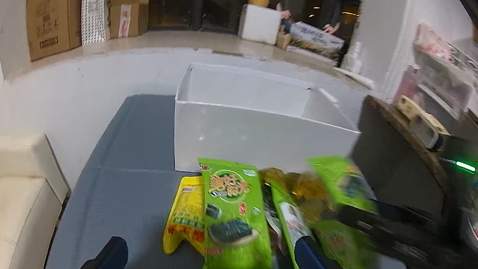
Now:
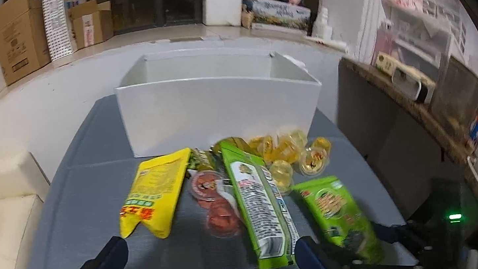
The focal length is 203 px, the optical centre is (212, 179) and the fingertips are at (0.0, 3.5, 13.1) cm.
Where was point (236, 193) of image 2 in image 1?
[284, 229]
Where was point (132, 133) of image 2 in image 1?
[178, 147]
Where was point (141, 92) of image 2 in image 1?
[202, 113]
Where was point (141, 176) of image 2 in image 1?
[184, 193]
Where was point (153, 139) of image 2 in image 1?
[196, 155]
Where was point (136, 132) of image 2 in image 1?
[183, 147]
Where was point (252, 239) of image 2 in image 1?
out of view
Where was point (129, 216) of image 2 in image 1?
[175, 234]
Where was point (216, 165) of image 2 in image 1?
[263, 197]
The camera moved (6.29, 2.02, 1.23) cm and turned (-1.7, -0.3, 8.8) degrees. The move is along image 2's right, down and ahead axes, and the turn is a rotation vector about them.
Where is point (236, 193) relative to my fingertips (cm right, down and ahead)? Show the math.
Same point in image 1: (284, 229)
Lens distortion: too large to triangulate
Depth by eye: about 20.1 cm
Right of the camera = (x - centre x) * depth / focal length = (236 - 212) * 20.1 / 203 = 2.4 cm
Down from the camera = (y - centre y) * depth / focal length = (193 - 179) * 20.1 / 203 = 1.4 cm
Offset = (right, down, depth) - fingertips = (2.4, 1.4, 20.1) - (0.0, 3.5, 13.1) = (2.4, -2.1, 7.0) cm
If I closed now, would that point be between the fingertips? no
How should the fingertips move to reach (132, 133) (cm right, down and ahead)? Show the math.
Same point in image 1: (178, 147)
Lens distortion: too large to triangulate
Depth by eye: about 26.8 cm
Right of the camera: about -11.5 cm
Down from the camera: about -6.5 cm
Offset = (right, down, depth) - fingertips = (-11.5, -6.5, 26.8) - (0.0, 3.5, 13.1) = (-11.5, -10.0, 13.7) cm
If I closed now, would that point be between the fingertips? no
